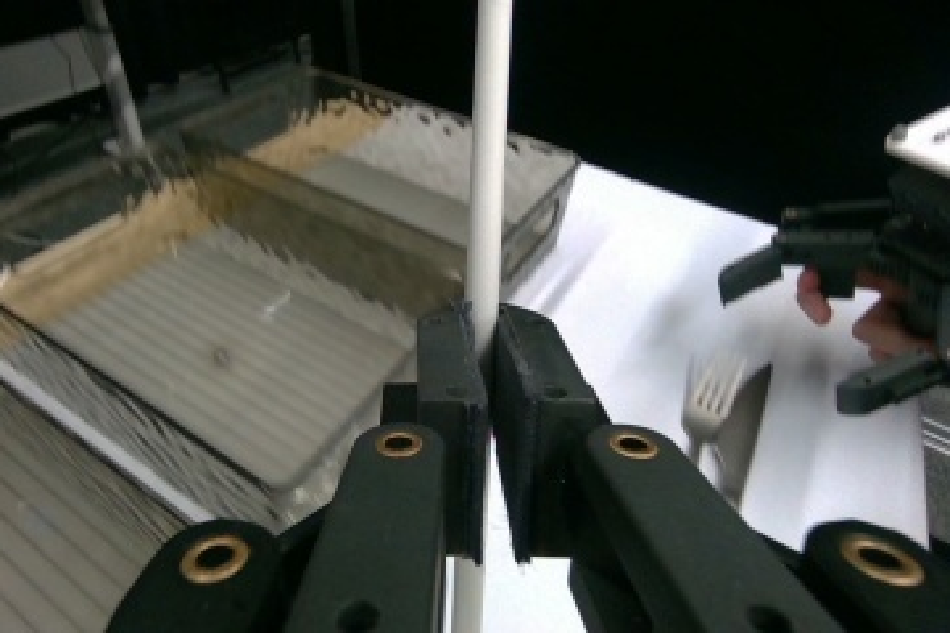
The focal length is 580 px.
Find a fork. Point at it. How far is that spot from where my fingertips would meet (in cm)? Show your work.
Where the fingertips would meet: pixel (479, 354), depth ≈ 11.4 cm
Fork: pixel (716, 375), depth ≈ 37.3 cm
Ahead = object depth - fingertip depth = 37.3 - 11.4 = 25.9 cm
Right of the fingertips ≈ 17.7 cm
Down from the fingertips ≈ 3.1 cm
Distance = √(ahead² + right² + down²) = √(25.9² + 17.7² + 3.1²) = 31.5 cm
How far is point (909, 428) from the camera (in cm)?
35.2
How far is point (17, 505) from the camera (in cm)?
27.8
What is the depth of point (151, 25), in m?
2.04
